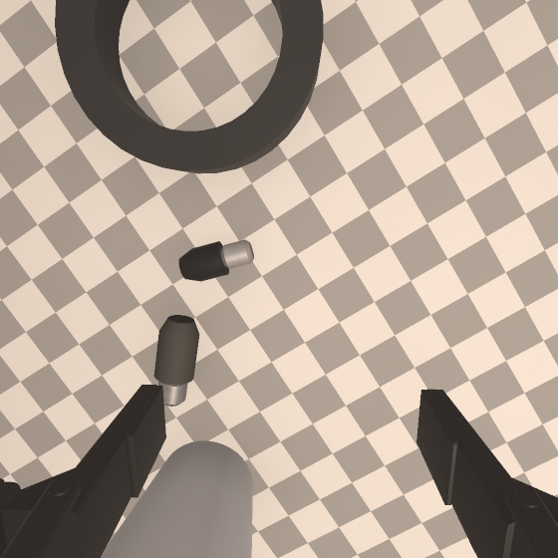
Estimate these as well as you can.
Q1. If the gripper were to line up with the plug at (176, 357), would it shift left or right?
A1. left

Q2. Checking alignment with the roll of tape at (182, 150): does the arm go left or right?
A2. left

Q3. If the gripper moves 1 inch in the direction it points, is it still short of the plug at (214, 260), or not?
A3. yes

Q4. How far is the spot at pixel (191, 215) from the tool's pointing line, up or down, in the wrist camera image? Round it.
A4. 2 inches up

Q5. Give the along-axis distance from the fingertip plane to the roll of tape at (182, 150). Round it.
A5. about 2 inches

